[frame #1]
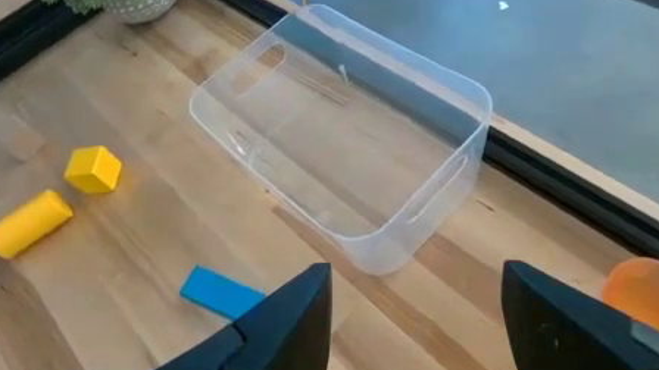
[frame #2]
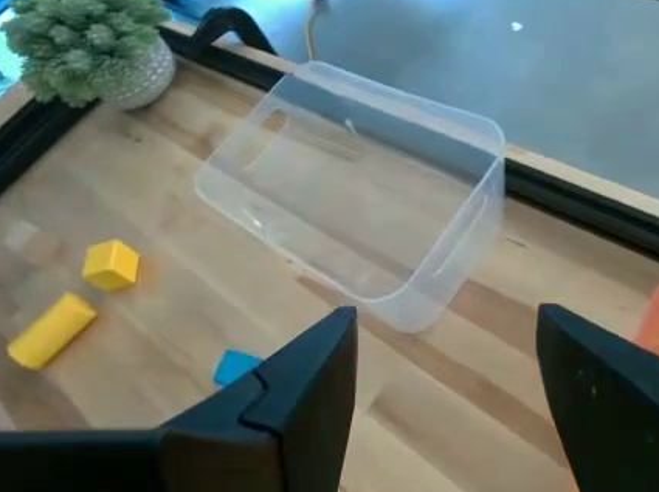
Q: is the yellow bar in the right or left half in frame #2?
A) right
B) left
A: B)
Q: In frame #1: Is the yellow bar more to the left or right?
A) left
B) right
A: A)
